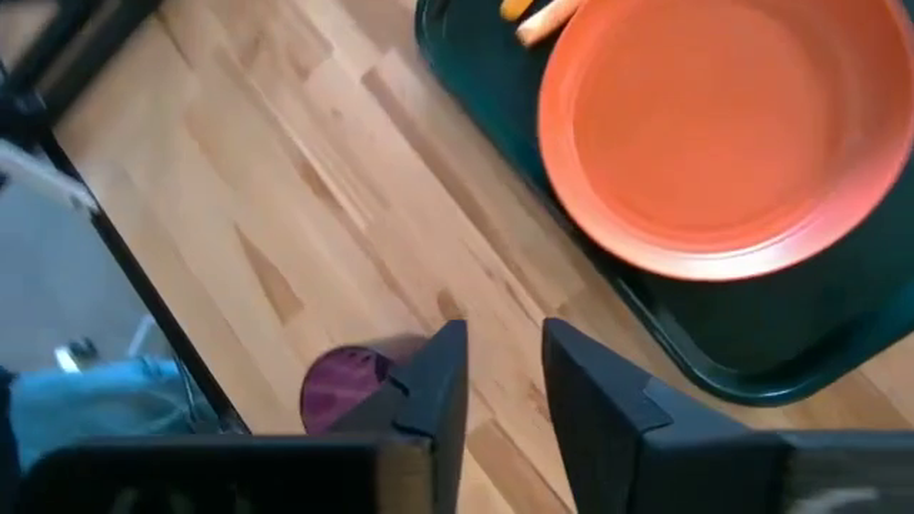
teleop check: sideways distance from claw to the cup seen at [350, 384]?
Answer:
It comes to 9.0 centimeters left.
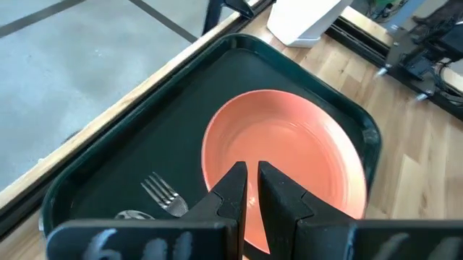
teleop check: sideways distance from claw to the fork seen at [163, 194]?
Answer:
It comes to 10.1 centimeters left.
